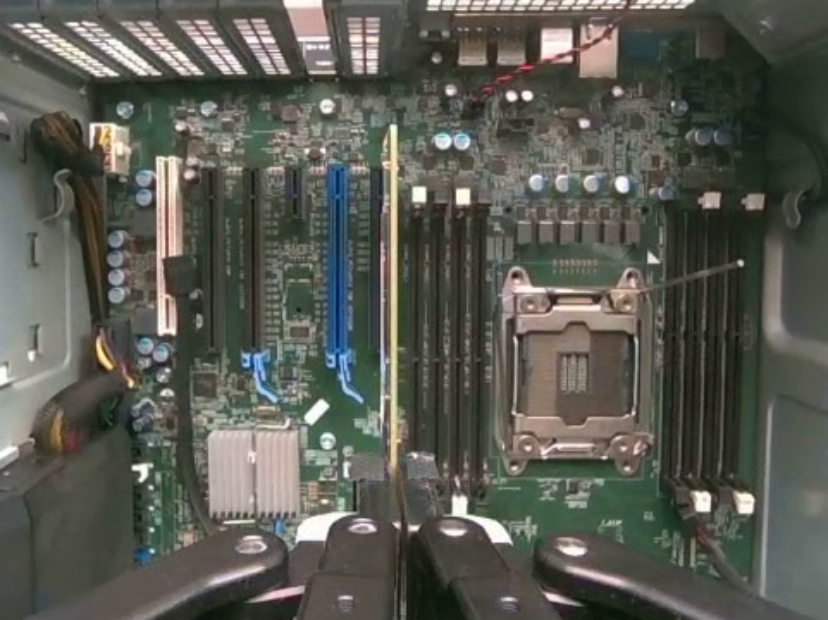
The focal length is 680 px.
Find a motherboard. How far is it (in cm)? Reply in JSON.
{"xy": [568, 347], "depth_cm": 33.0}
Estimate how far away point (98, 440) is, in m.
0.288
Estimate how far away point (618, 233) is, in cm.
32.6
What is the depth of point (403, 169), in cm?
33.2
